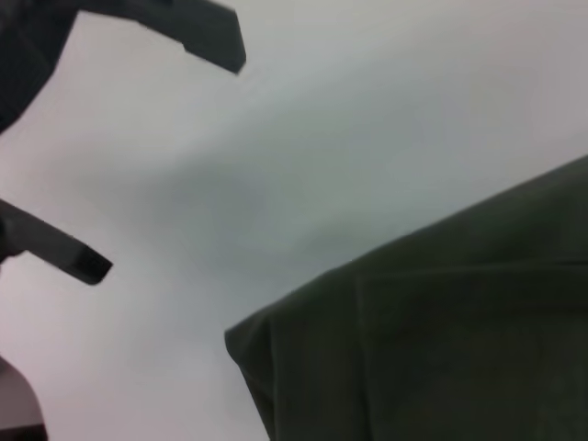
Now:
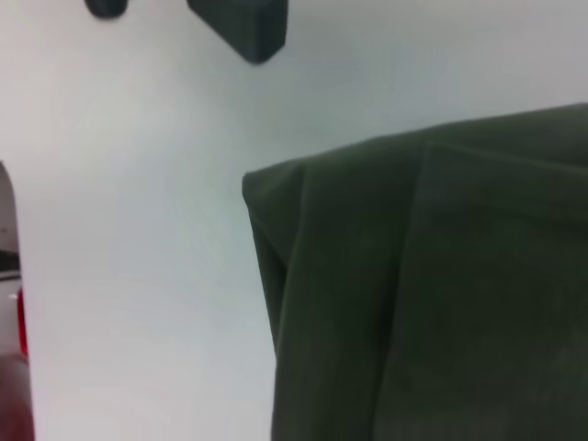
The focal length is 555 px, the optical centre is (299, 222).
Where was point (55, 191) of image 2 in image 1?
[71, 386]
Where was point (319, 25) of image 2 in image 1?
[259, 180]
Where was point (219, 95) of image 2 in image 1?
[190, 262]
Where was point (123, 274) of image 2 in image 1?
out of view
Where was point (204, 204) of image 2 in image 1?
[200, 363]
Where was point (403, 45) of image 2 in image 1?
[333, 179]
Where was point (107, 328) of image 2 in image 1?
out of view
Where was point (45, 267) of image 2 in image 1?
out of view
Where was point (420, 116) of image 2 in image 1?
[364, 235]
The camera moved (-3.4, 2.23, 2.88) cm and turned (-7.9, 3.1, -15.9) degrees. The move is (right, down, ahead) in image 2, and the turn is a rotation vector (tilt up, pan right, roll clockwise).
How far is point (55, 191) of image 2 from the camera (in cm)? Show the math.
Same point in image 1: (71, 386)
Lens distortion: small
Corrected for the turn = (71, 386) rotated by (7.9, -3.1, 15.9) degrees = (15, 237)
Parallax in y = 237 - 191 = 46 px
Pixels from centre = 237 - 222 = 15 px
Depth = (focal length * move down - pixels from centre * move ahead) / parallax = (555 * 2.23 - 15 * 2.88) / 46 = (1237.65 - 43.2) / 46 = 1194.45 / 46 = 26.0 cm
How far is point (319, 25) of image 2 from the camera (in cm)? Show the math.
Same point in image 1: (259, 180)
Lens distortion: small
Corrected for the turn = (259, 180) rotated by (7.9, -3.1, 15.9) degrees = (252, 88)
Parallax in x = 252 - 319 = -67 px
Pixels from centre = 252 - 299 = -47 px
Depth = (focal length * move right - pixels from centre * move ahead) / parallax = (555 * (-3.4) - (-47) * 2.88) / (-67) = (-1887 - (-135.36)) / (-67) = -1751.64 / (-67) = 26.1 cm
